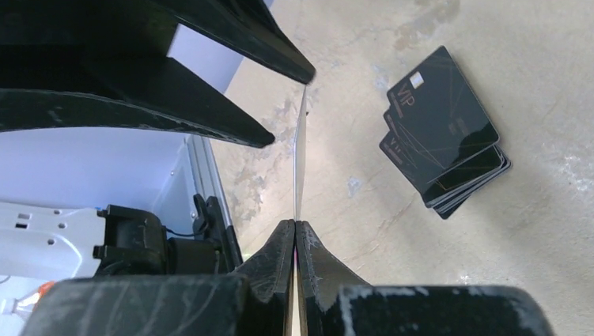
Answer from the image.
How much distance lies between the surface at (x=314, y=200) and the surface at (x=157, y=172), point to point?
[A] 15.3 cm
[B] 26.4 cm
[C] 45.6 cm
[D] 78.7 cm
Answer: C
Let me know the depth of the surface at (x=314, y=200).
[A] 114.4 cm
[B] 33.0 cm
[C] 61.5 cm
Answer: B
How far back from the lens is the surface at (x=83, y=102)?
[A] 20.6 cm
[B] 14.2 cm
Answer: B
